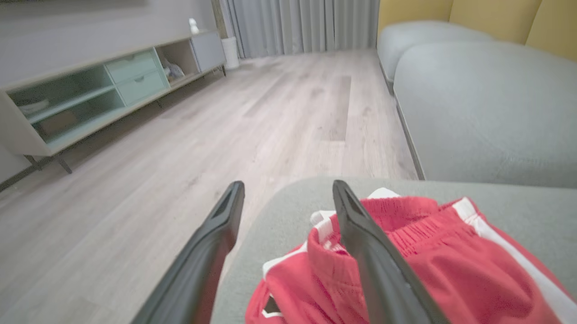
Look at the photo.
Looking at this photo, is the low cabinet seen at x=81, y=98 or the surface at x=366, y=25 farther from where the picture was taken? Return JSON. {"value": "surface at x=366, y=25"}
